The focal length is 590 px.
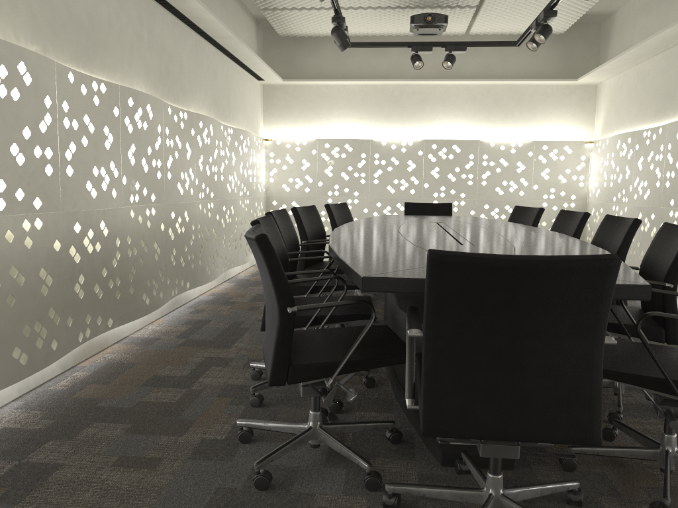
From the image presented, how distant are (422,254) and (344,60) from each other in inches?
199

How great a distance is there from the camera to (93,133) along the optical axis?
2.87 meters

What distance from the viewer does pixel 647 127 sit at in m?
5.08

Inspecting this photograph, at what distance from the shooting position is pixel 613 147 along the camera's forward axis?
18.6ft

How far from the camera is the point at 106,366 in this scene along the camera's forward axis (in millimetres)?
2852

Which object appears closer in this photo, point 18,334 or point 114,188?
point 18,334

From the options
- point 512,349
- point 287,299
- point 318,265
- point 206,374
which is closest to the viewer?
point 512,349

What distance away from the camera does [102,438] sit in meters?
2.05

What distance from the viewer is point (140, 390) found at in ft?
8.32

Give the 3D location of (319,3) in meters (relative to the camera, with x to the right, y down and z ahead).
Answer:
(-0.17, -2.23, 5.23)

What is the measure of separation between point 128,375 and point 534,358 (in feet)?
6.62

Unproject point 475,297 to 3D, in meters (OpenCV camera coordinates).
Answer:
(0.30, 0.10, 1.31)

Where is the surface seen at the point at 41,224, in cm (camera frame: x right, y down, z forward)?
(-130, -13, 257)

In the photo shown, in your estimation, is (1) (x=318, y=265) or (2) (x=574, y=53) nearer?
(1) (x=318, y=265)

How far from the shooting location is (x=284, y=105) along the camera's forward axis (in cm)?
674

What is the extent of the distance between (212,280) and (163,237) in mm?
1052

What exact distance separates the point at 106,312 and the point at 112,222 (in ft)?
1.55

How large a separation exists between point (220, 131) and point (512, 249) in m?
3.33

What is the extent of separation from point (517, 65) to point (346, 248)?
507 cm

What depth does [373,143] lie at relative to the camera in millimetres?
6557

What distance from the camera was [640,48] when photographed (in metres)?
4.72

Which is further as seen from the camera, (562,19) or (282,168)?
(282,168)

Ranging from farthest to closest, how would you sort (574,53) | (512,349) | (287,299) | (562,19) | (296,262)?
1. (574,53)
2. (562,19)
3. (296,262)
4. (287,299)
5. (512,349)
